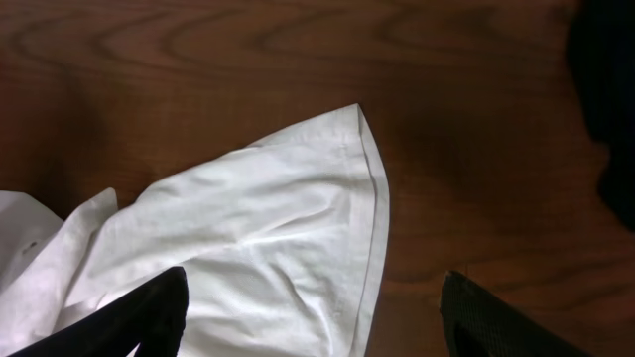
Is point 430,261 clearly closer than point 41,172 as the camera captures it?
Yes

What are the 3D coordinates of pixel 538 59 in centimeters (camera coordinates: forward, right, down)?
(30.4, 21.3, -11.3)

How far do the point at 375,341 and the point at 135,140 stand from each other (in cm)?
30.9

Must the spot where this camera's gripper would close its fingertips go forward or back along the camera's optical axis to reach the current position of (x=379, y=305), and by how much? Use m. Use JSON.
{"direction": "forward", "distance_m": 0.178}

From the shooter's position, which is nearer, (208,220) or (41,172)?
(208,220)

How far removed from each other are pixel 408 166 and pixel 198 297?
227mm

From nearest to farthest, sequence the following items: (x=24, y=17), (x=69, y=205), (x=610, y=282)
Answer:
1. (x=610, y=282)
2. (x=69, y=205)
3. (x=24, y=17)

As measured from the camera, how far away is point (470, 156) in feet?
0.956

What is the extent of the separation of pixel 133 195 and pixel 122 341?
301 millimetres

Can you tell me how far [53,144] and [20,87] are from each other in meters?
0.094

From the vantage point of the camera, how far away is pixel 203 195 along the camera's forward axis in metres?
0.311

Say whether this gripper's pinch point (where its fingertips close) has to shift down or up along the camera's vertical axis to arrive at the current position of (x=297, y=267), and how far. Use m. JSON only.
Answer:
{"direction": "down", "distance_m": 0.046}

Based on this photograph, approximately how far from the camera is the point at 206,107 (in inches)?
13.36

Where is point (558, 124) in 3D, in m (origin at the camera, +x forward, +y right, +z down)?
(0.288, 0.220, -0.048)

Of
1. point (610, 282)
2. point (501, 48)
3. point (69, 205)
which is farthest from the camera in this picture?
point (69, 205)

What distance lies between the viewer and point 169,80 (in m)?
0.354

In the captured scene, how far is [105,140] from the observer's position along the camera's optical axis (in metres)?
0.347

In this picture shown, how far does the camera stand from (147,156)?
0.335 metres

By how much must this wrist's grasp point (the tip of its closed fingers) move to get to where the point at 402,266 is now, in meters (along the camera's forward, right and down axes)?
(0.183, 0.076, 0.042)

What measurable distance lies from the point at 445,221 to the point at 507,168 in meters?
0.074

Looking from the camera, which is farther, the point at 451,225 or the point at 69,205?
the point at 69,205

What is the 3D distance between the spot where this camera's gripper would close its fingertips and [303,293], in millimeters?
200

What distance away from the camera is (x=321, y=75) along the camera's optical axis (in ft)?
1.083

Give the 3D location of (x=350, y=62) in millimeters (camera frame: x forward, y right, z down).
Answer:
(329, 37, -117)

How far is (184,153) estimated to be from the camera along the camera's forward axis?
0.330 meters

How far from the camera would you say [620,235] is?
260mm

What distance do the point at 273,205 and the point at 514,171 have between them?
0.220m
